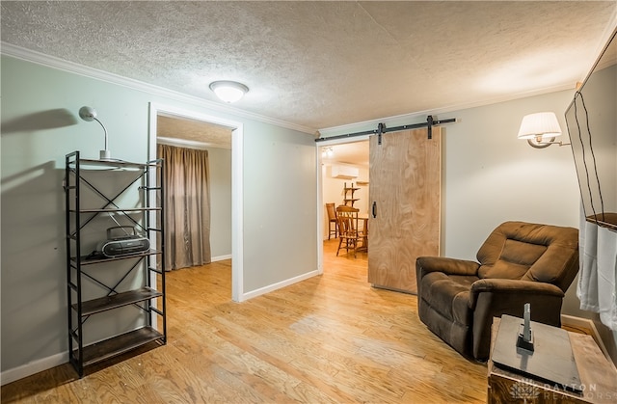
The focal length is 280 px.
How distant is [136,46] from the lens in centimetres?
189

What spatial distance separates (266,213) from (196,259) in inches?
85.1

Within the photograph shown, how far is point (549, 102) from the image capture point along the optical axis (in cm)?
274

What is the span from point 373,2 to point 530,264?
94.0 inches

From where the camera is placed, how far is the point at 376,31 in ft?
5.71

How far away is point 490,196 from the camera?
10.1 feet

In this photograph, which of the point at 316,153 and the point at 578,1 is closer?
the point at 578,1

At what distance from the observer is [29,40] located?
1803 mm

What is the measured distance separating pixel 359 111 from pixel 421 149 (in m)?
0.90

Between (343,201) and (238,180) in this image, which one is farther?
(343,201)

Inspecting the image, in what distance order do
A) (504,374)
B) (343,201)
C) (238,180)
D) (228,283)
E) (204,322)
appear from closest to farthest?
(504,374)
(204,322)
(238,180)
(228,283)
(343,201)

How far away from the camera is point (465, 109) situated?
10.5ft

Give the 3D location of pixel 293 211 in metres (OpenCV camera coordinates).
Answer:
(-0.22, 0.14, 4.07)

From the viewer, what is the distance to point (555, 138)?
272 cm

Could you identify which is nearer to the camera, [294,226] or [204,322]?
[204,322]

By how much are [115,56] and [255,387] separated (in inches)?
98.8

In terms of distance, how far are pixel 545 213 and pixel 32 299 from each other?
440cm

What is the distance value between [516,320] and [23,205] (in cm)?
324

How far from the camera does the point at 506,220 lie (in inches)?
117

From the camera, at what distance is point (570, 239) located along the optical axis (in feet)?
7.25

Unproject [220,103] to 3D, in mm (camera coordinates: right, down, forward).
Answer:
(-956, -1066, 3041)

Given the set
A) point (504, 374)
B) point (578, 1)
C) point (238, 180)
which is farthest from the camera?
point (238, 180)

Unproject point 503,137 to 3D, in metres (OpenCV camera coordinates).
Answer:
(2.08, -0.69, 2.98)
